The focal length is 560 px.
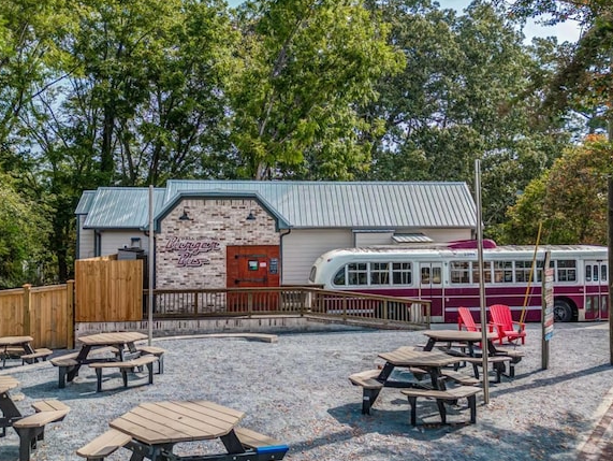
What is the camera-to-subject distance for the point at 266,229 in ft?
61.8

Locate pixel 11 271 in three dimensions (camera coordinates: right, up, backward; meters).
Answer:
(-12.39, -1.71, -23.42)

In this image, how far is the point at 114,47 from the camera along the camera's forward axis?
31998 mm

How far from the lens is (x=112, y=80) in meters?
31.2

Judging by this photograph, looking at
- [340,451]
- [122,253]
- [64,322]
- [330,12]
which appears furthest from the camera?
[330,12]

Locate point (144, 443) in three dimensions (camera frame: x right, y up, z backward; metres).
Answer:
(-1.47, -1.93, -5.07)

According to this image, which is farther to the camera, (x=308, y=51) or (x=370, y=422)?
(x=308, y=51)

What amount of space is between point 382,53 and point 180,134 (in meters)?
12.7

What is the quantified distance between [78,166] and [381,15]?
20228mm

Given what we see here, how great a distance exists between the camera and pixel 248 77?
2961 cm

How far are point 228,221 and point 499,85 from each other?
82.2ft

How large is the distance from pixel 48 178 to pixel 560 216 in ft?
88.0

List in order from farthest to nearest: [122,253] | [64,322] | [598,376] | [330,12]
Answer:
[330,12] → [122,253] → [64,322] → [598,376]

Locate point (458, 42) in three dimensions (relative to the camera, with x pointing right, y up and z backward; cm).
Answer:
(1011, 1245, -3674)

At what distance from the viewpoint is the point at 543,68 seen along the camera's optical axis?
9.83 m

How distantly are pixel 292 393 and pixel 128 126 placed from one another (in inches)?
1086

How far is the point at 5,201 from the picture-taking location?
836 inches

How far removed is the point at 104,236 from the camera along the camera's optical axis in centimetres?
2191

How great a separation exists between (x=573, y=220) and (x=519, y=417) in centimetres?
2027

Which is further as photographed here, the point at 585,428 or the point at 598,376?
the point at 598,376

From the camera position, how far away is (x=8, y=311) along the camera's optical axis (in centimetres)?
1336

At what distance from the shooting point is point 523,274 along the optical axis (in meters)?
18.4
